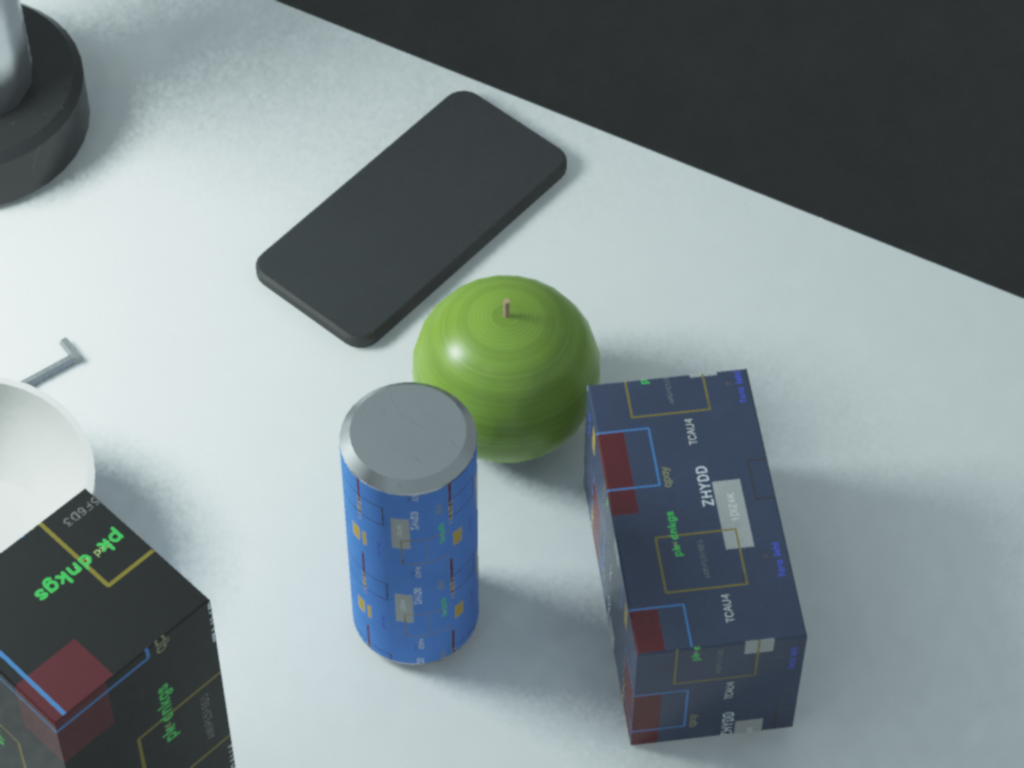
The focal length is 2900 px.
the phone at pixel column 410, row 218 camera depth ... 4.4 ft.
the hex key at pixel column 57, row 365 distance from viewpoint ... 4.2 ft.
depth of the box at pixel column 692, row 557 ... 3.8 ft.
